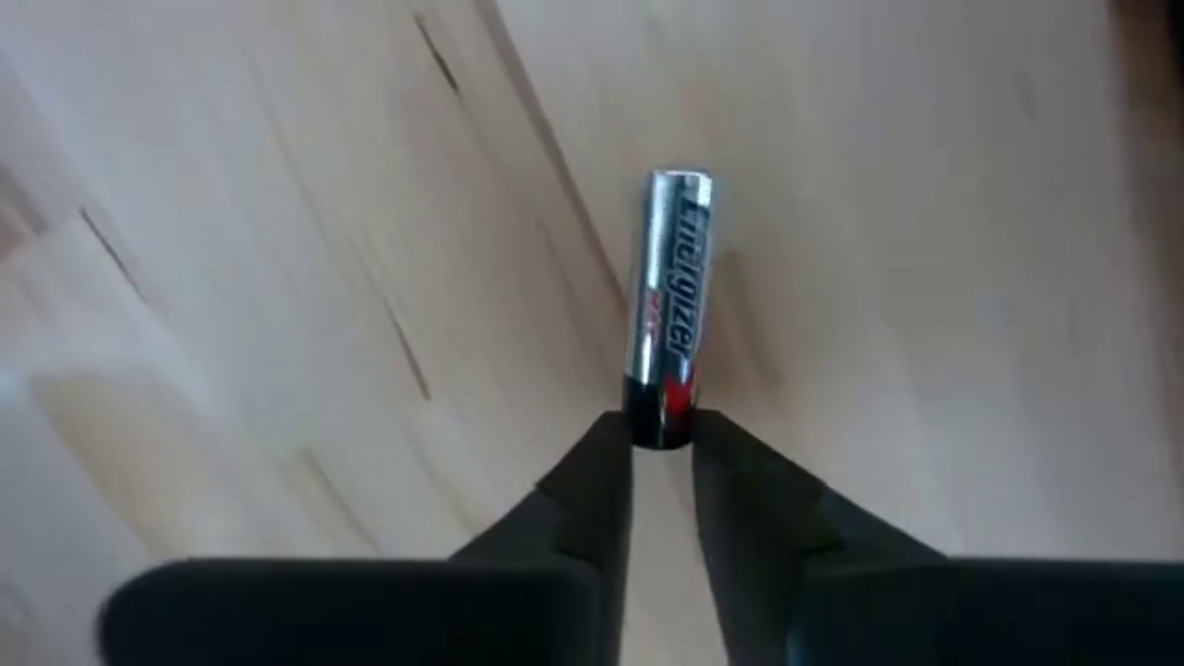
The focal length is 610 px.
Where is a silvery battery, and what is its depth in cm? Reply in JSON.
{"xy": [670, 276], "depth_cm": 9.9}
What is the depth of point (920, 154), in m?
0.10
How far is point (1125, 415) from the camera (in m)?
0.11
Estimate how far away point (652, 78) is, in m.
0.10
